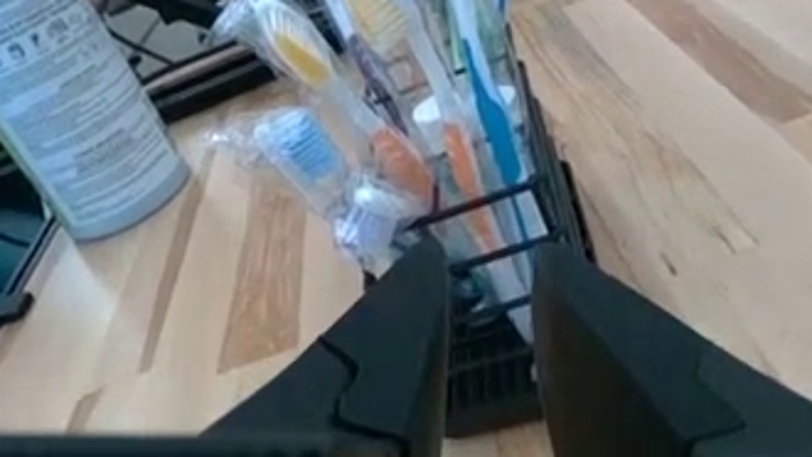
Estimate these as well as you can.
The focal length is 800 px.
range to the toothbrush at pixel <301, 50> from gripper tips	13.6 cm.
